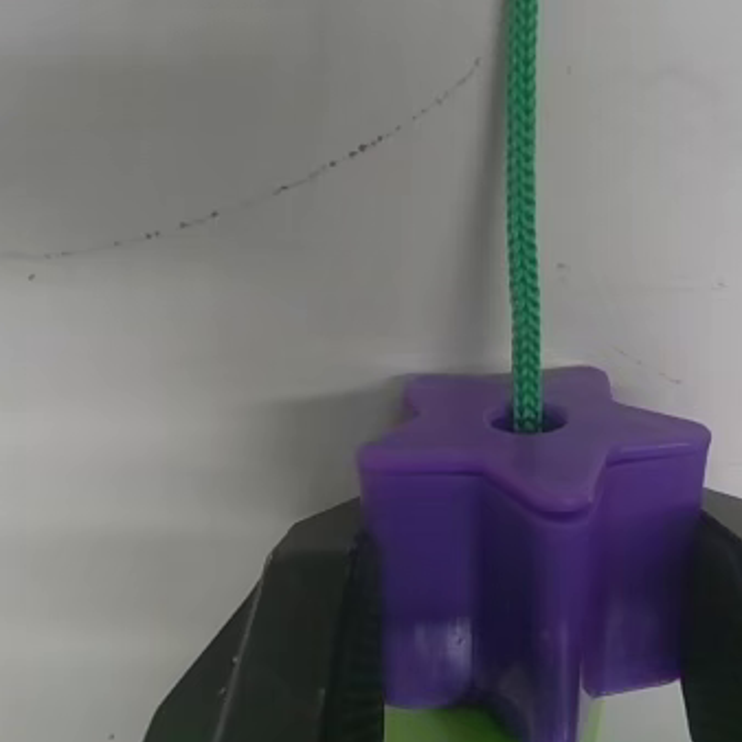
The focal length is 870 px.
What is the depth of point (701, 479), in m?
0.083
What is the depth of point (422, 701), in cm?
9.1
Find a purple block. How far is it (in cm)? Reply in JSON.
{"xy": [532, 549], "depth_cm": 7.6}
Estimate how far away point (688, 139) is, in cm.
9.1
